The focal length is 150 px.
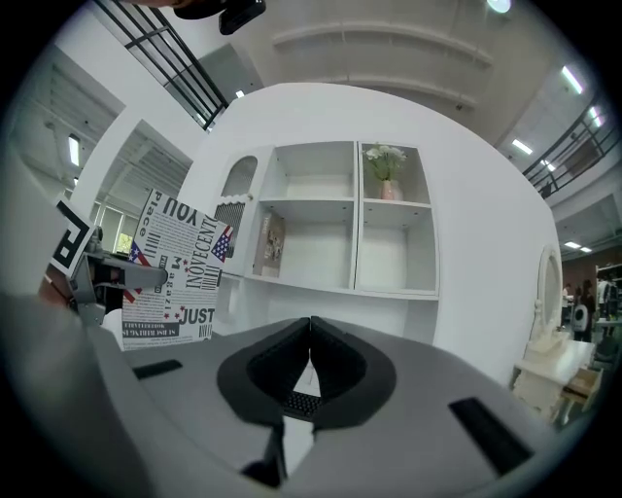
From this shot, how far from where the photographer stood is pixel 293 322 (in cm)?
9.7

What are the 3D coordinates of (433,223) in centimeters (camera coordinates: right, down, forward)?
(42.1, -8.2, 41.6)

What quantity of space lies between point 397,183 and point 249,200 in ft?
2.50

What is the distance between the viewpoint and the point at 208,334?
9.17 inches

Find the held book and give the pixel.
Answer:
[175,273]

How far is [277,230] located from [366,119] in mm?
985

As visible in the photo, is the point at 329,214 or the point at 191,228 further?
the point at 329,214

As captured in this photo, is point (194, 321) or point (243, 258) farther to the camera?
point (243, 258)

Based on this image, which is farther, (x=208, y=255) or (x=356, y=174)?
(x=356, y=174)

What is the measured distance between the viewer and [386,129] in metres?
0.74

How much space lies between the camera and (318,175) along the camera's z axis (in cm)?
81.3

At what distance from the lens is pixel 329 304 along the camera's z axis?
2.095 ft

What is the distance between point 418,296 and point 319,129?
1.10 m

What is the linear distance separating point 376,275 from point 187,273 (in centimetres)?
67.9

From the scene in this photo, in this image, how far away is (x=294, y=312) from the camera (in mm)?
660

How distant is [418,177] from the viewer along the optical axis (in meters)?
0.51

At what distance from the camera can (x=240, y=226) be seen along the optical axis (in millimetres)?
549

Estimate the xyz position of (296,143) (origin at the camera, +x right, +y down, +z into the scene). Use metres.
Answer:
(-0.070, -0.492, 0.611)
